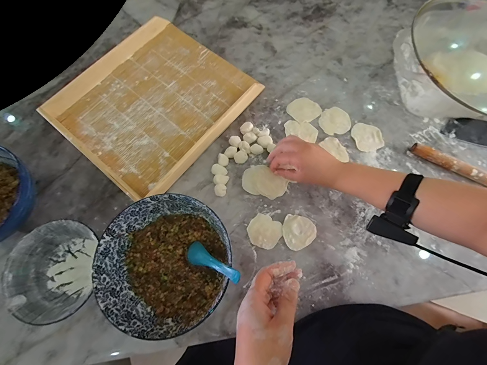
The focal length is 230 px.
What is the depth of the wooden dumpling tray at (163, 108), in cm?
54.0
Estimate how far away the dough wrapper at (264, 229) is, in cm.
46.8
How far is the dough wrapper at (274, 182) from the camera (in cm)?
49.4
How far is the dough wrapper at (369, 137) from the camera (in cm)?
53.2
